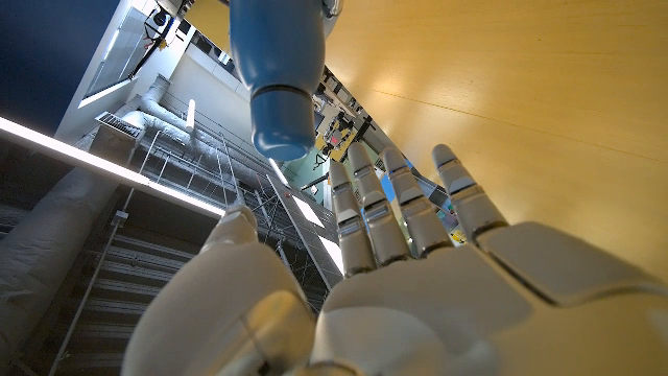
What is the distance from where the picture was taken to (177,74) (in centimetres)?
631.3

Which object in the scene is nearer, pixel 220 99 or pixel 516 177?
pixel 516 177

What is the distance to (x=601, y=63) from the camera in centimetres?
29.8

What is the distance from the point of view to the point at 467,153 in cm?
81.6

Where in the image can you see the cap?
[282, 118]

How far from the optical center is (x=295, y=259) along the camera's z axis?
187.33 inches

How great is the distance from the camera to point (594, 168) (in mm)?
459

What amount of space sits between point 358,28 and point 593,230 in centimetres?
84.5

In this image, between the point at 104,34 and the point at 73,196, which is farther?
the point at 104,34

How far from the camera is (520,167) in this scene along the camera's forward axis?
64.9 centimetres

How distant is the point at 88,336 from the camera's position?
2.466 meters

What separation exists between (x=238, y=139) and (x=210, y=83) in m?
1.575

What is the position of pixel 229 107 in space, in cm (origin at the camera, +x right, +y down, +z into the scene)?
(-321.8, -258.0, 699.5)

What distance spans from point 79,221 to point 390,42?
2.940m

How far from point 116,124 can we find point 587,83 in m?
4.141

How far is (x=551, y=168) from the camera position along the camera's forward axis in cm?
55.4

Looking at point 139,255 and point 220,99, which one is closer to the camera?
point 139,255

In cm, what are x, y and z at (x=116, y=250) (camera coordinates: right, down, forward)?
(-306.3, 64.3, 323.6)
